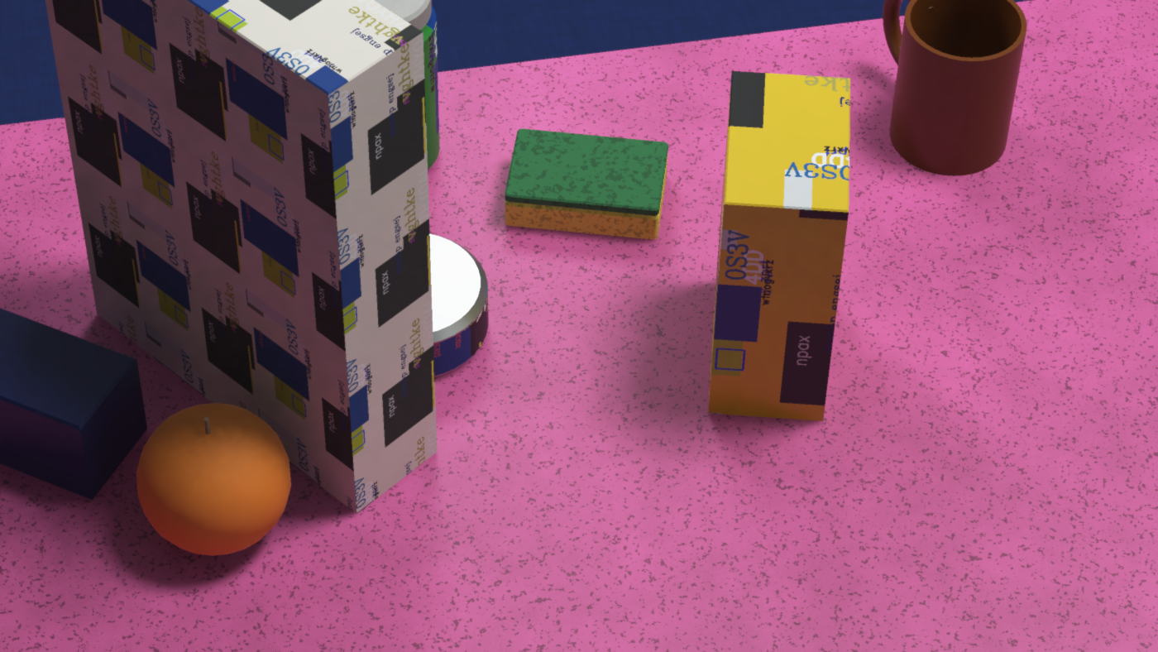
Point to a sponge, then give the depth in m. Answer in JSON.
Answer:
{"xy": [586, 184], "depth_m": 1.529}

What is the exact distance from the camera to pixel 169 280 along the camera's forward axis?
1.40 m

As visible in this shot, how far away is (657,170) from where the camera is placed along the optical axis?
1.54m

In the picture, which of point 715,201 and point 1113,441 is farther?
point 715,201

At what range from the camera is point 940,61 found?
151.8 centimetres

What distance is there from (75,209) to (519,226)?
0.25 metres

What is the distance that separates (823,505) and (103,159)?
407mm

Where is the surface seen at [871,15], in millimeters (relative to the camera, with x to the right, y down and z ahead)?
(297, -315, 2775)

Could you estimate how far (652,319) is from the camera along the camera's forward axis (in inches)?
58.82

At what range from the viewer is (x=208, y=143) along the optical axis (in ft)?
4.23

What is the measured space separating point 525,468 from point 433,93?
0.24 metres

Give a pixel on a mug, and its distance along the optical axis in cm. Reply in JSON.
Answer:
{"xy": [952, 92], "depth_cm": 153.0}

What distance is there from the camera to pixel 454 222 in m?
1.54

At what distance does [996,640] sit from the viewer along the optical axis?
4.426 feet

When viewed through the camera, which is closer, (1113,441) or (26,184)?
(1113,441)

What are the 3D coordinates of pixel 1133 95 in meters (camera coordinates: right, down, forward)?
(0.330, -0.137, 1.626)

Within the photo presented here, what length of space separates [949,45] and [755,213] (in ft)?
1.00

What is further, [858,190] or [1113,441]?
[858,190]

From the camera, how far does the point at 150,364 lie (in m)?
1.47
